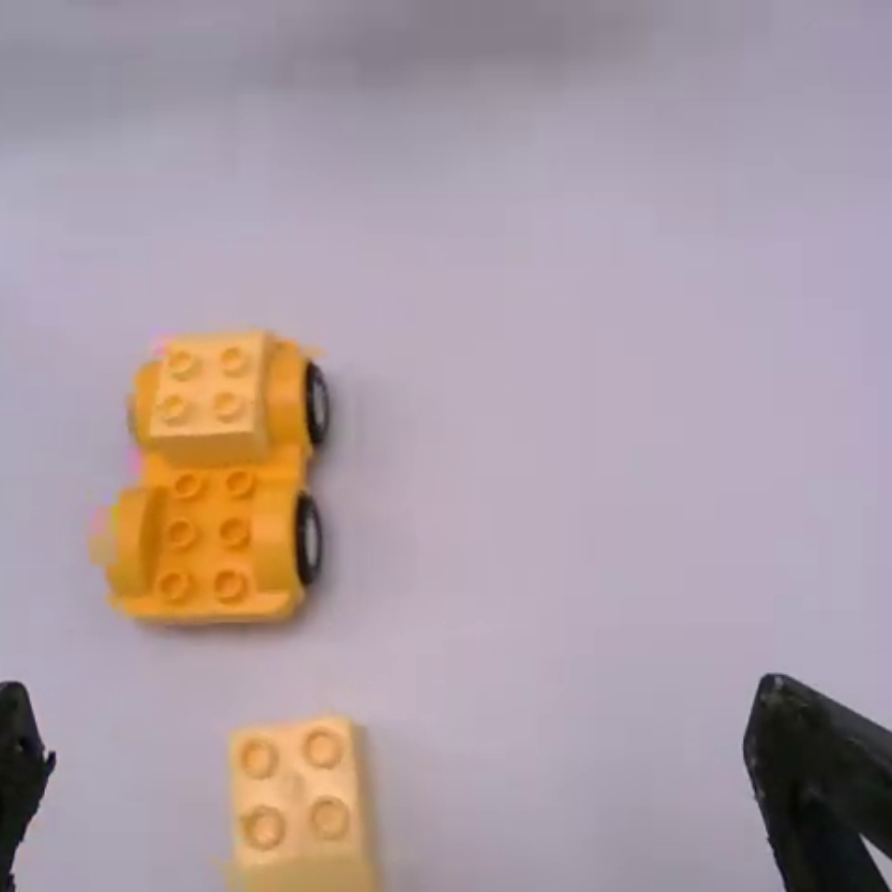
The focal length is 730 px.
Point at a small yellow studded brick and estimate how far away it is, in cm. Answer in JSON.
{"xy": [301, 798], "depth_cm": 17.9}
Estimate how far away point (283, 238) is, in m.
0.299
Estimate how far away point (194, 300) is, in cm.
28.7
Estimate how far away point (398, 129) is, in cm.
32.4
